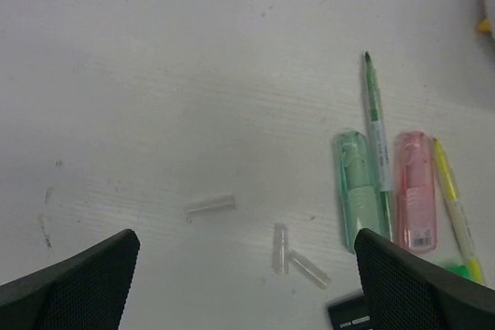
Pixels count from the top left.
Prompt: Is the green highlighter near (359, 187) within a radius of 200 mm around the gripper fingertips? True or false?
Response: True

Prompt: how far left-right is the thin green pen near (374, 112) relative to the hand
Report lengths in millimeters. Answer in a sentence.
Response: To be in line with the thin green pen near (374, 112), the fingertips should slide 85 mm right.

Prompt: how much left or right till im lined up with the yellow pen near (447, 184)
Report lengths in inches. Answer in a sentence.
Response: The arm's lateral step to align the jaws with the yellow pen near (447, 184) is 5.5 in right.

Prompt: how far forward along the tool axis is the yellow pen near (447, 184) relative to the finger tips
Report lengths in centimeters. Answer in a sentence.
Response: Along the gripper's pointing direction, the yellow pen near (447, 184) lies ahead of the fingertips by 9.5 cm.

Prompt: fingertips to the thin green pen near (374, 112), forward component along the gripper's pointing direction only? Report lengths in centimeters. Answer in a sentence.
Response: The approach-axis offset between the TCP and the thin green pen near (374, 112) is 12.5 cm.

